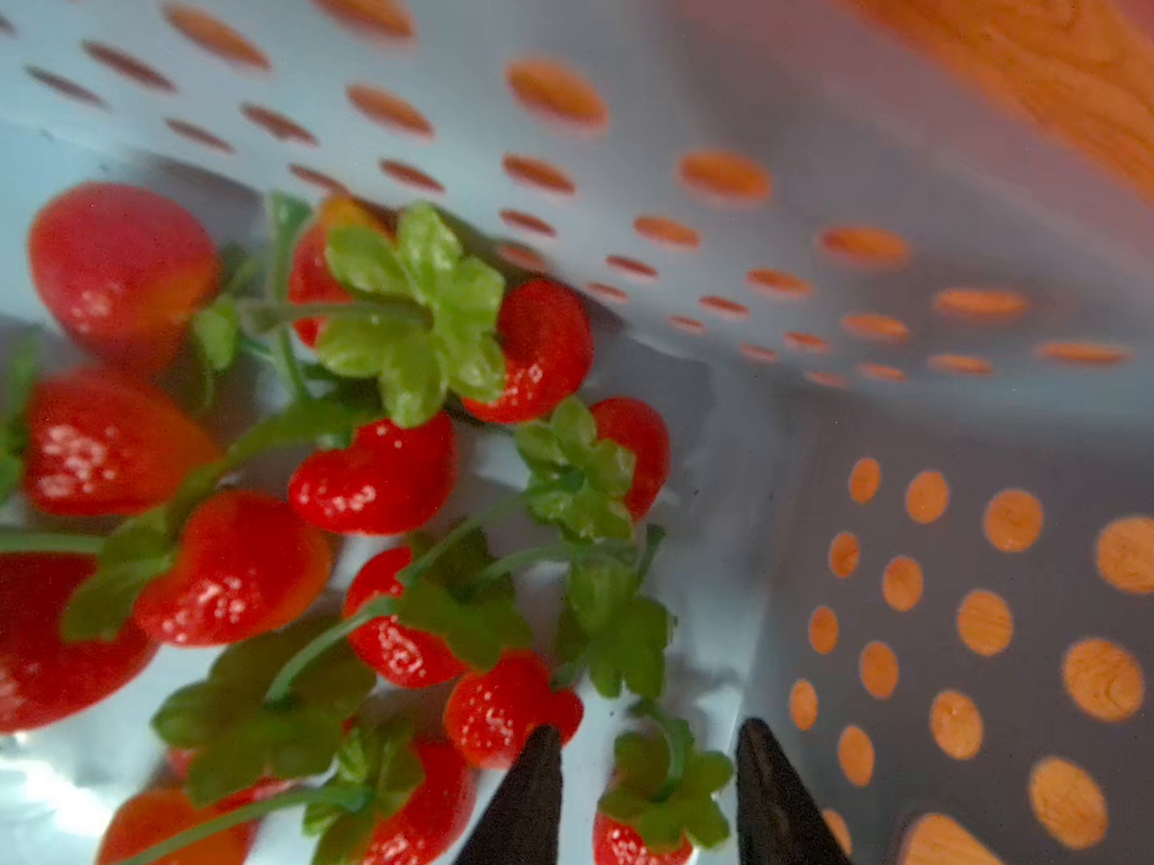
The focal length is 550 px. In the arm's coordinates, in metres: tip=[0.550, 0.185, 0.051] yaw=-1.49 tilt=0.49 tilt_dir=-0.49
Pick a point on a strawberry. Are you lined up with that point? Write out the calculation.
Strawberry: at (634, 857)
Where the gripper would land: (635, 706)
Offset right in the image ≈ -0.001 m
Offset up in the image ≈ -0.027 m
Image right, in the arm's axes = (cos(yaw), sin(yaw)) = (cos(-1.49), sin(-1.49)) = (0.081, -0.997)
Image up, in the arm's axes = (-sin(yaw), cos(yaw)) = (0.997, 0.081)
Move = offset right × image right + offset up × image up = -0.001 × (0.081, -0.997) + (-0.027) × (0.997, 0.081) = (-0.027, -0.001) m
Goal = tip + move = (0.550, 0.185) + (-0.027, -0.001) = (0.523, 0.184) m
Length of the move = √((-0.027)² + (-0.001)²) = 0.027 m
Lined up (within 0.02 m)? 0.027 ≥ 0.02, so no
